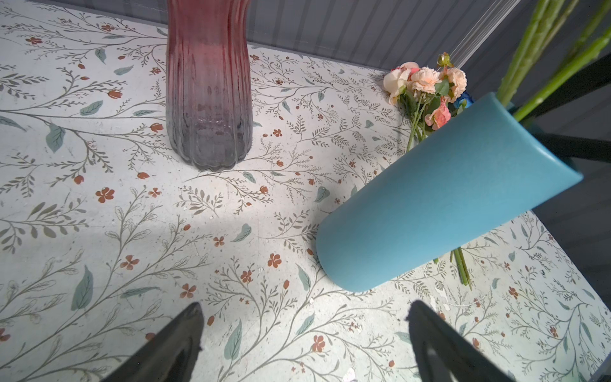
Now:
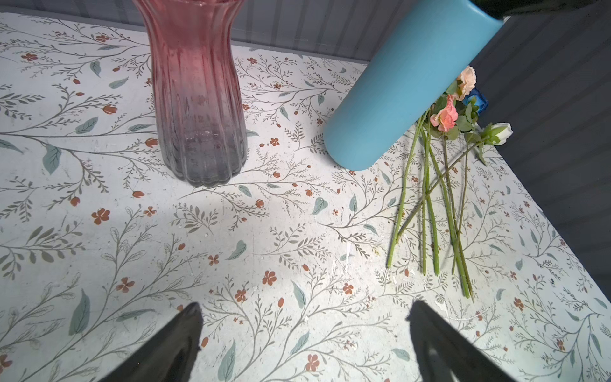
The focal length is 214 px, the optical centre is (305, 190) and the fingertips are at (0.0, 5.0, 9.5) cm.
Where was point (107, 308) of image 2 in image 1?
[111, 285]
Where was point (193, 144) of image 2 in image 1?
[203, 129]
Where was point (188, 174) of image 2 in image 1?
[195, 157]
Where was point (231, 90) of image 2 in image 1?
[243, 79]
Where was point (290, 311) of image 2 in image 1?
[295, 293]
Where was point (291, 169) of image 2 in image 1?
[294, 159]
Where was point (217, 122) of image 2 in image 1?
[227, 109]
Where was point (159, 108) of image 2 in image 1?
[171, 93]
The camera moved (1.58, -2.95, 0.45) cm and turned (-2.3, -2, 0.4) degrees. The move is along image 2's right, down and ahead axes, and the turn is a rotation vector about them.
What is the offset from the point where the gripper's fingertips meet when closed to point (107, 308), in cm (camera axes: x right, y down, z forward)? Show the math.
Same point in image 1: (111, 285)
Lens distortion: small
Corrected for the turn = (111, 285) rotated by (2.3, 2, -0.4) degrees = (128, 274)
Parallax in y = 274 - 308 = -34 px
Pixels from centre = 274 - 190 = 84 px
Depth = (focal length × move down - pixels from centre × move ahead) / parallax = (214 × (-2.95) - 84 × 0.45) / (-34) = (-631.3 - 37.8) / (-34) = -669.1 / (-34) = 19.7 cm
Right of the camera ≈ -18.2 cm
Down from the camera ≈ 10.2 cm
From the fingertips = (right, down, depth) - fingertips = (-18.2, 10.2, 19.7) - (0.0, 5.0, 9.5) = (-18.2, 5.2, 10.2) cm
Would the fingertips close on that exact spot? no
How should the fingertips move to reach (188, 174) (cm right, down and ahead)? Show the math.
Same point in image 1: (195, 157)
Lens distortion: small
Corrected for the turn = (195, 157) rotated by (2.3, 2, -0.4) degrees = (203, 150)
Parallax in y = 150 - 174 = -24 px
Pixels from centre = 150 - 190 = -40 px
Depth = (focal length × move down - pixels from centre × move ahead) / parallax = (214 × (-2.95) - (-40) × 0.45) / (-24) = (-631.3 - (-18)) / (-24) = -613.3 / (-24) = 25.6 cm
Right of the camera = (x - centre x) × depth / focal length = (188 - 305) × 25.6 / 214 = -14.0 cm
Down from the camera = (y - centre y) × depth / focal length = (174 - 190) × 25.6 / 214 = -1.9 cm
From the fingertips = (right, down, depth) - fingertips = (-14.0, -1.9, 25.6) - (0.0, 5.0, 9.5) = (-14.0, -6.9, 16.1) cm
Would the fingertips close on that exact spot? no
